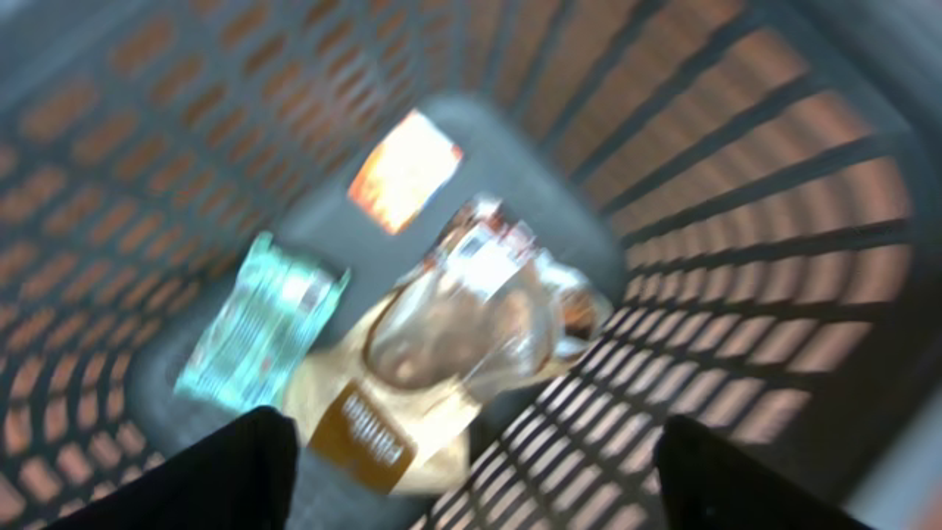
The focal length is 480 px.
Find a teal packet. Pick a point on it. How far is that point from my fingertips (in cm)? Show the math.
Where the fingertips would meet: pixel (467, 435), depth ≈ 9.5 cm
Teal packet: pixel (259, 336), depth ≈ 34.1 cm
Forward = object depth - fingertip depth = 34.1 - 9.5 = 24.6 cm
Right of the fingertips ≈ -15.2 cm
Down from the fingertips ≈ 1.6 cm
Distance = sqrt(forward^2 + right^2 + down^2) = sqrt(24.6^2 + (-15.2)^2 + 1.6^2) = 29.0 cm
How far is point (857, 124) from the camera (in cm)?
18.2
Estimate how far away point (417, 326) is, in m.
0.352
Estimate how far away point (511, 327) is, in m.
0.335
